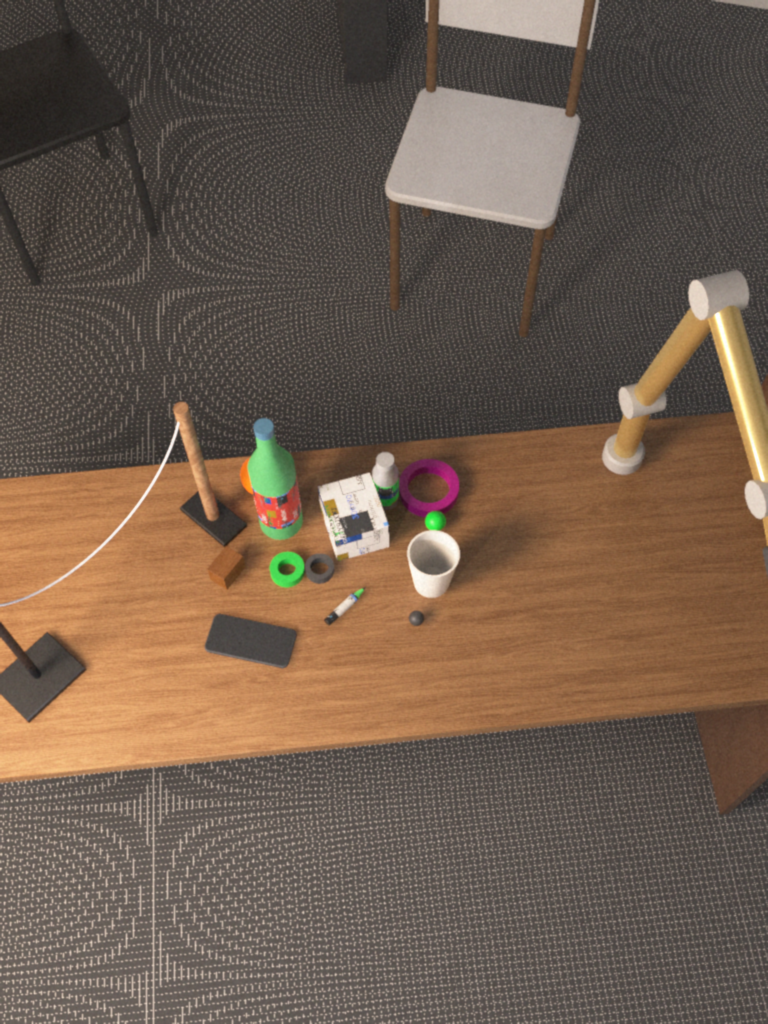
Hey, which is nearer the camera, the box at pixel (354, 516) or the spot at (303, 205)?

The box at pixel (354, 516) is closer.

Checking: how far is the cup at pixel (433, 561) from my camera right now?

It's 1.87 meters away.

Check whether the distance from the camera to the block at pixel (226, 567) exceeds 1 meter.

Yes

